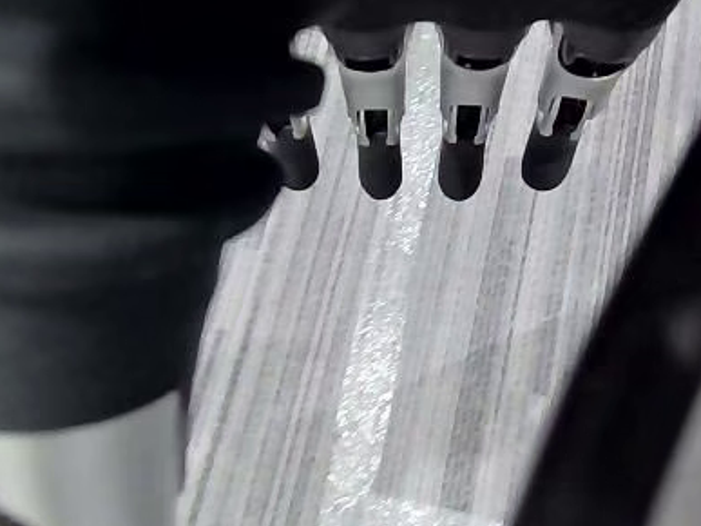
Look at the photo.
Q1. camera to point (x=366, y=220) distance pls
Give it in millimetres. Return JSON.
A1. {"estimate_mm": 623}

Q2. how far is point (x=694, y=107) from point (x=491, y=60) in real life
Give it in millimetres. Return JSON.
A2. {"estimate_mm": 565}

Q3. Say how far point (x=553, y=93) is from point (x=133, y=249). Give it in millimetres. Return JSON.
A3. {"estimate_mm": 115}

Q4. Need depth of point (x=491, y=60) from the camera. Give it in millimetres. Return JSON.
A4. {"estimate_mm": 124}

